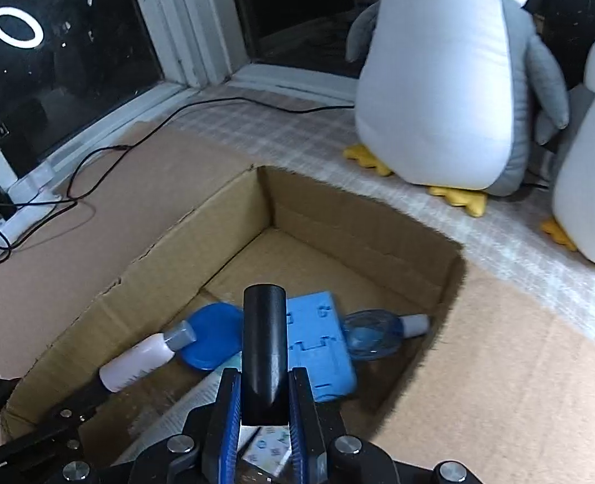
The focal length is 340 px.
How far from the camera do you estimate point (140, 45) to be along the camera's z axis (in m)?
0.48

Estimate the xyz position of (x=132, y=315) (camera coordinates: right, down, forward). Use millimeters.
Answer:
(-111, 48, 209)

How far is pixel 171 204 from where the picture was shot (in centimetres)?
33.8

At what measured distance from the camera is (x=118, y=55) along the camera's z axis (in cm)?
46.4

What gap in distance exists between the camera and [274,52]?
517 millimetres

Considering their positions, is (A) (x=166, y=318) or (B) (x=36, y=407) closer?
(B) (x=36, y=407)

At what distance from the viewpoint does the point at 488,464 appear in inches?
5.95

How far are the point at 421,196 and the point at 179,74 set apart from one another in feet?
1.54

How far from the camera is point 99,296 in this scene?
18.5 cm

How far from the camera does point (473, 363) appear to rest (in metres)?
0.20

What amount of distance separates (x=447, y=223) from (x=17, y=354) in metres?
0.42

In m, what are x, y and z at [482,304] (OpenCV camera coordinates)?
(0.138, 0.041, 0.225)

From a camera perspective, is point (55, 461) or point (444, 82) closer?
point (55, 461)

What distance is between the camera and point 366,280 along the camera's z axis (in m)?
0.24

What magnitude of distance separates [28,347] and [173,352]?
0.18 metres

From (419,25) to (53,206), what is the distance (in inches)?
18.23

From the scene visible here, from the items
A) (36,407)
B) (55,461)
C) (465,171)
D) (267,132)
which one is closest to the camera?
(55,461)

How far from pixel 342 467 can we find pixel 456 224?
0.26m

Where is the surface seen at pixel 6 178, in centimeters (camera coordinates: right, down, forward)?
(-38.2, -10.4, 33.3)

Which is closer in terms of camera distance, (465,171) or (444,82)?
(444,82)

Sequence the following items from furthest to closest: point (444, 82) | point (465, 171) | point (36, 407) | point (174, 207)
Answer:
point (174, 207) > point (465, 171) > point (444, 82) > point (36, 407)

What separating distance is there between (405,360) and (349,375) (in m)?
0.05

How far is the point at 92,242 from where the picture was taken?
31.8 cm
